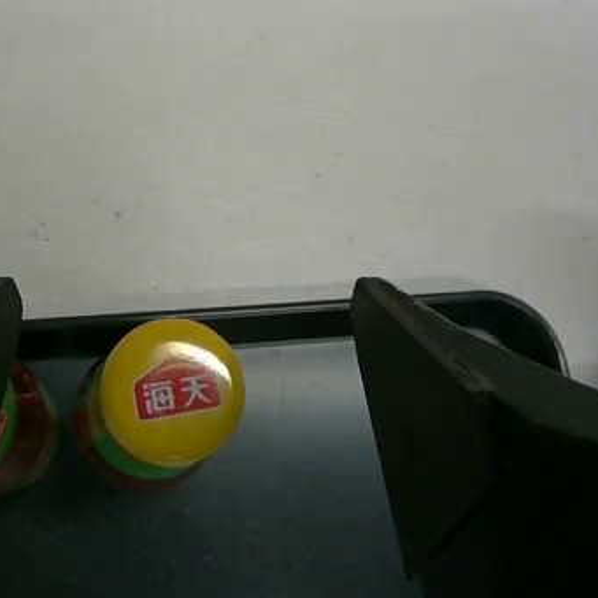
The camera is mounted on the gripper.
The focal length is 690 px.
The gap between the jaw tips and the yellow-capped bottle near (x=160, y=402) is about 2.5 centimeters.
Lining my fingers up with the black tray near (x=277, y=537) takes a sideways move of 3.9 centimeters right.
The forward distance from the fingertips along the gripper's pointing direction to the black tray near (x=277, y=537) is 0.6 centimeters.
